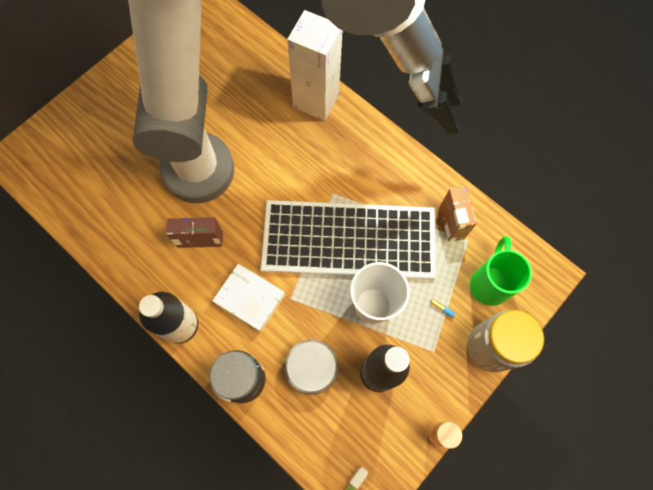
Of the two, the bottle at (168, 318) and the box at (249, 297), the one nearest the camera is the bottle.
The range from the camera to the can at (311, 367) is 33.6 in.
In this image, the depth of the spot at pixel (266, 251) is roughly 36.7 in.
The photo places the spot at pixel (498, 387) at a depth of 60.2 in.
In the comparison between the spot at pixel (444, 232) and the spot at pixel (114, 380), the closer to the camera is the spot at pixel (444, 232).
The Euclidean distance from the box at (249, 297) to the bottle at (168, 318) measures 6.2 in.
The photo places the spot at pixel (528, 354) at a depth of 30.4 in.
In this image, the depth of the spot at pixel (569, 367) is roughly 61.0 in.
